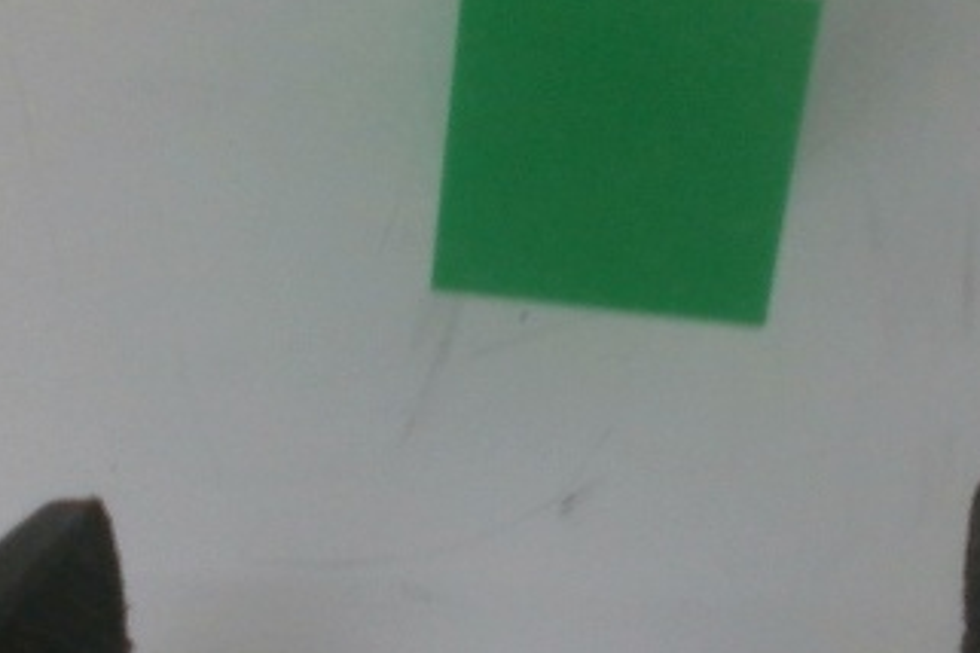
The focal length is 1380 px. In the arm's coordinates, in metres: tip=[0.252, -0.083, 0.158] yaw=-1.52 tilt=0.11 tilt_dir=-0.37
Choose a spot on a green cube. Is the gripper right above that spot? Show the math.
Green cube: pixel (630, 71)
Spot straight below the gripper: (512, 298)
Offset right in the picture ≈ 0.018 m
Offset up in the picture ≈ 0.033 m
Picture right, in the arm's axes = (cos(yaw), sin(yaw)) = (cos(-1.52), sin(-1.52)) = (0.051, -0.999)
Picture up, in the arm's axes = (-sin(yaw), cos(yaw)) = (0.999, 0.051)
Move = offset right × picture right + offset up × picture up = 0.018 × (0.051, -0.999) + 0.033 × (0.999, 0.051) = (0.034, -0.016) m
Goal = tip + move = (0.252, -0.083) + (0.034, -0.016) = (0.286, -0.099) m
Distance to move = √(0.034² + (-0.016)²) = 0.038 m
Lined up (within 0.02 m)? 0.038 ≥ 0.02, so no
